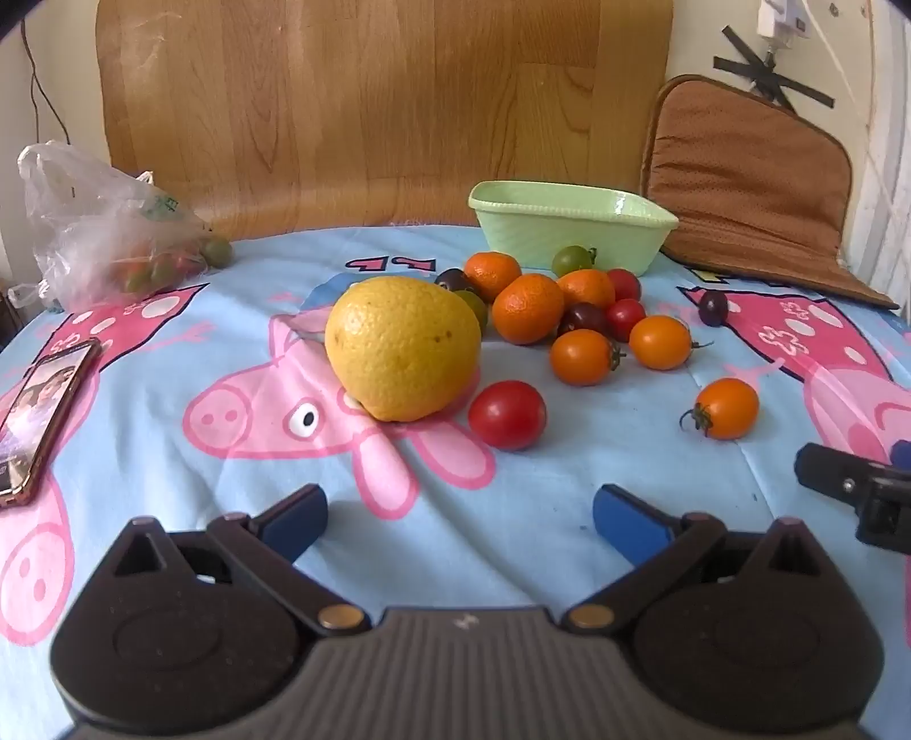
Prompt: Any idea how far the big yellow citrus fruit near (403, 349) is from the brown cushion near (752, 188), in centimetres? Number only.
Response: 53.5

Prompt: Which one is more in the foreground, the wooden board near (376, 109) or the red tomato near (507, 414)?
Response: red tomato

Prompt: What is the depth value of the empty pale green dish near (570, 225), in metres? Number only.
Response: 0.289

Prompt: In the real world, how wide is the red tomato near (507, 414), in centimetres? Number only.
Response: 2.9

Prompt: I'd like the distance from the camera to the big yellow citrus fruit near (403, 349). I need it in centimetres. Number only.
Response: 15.0

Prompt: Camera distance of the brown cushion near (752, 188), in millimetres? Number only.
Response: 411

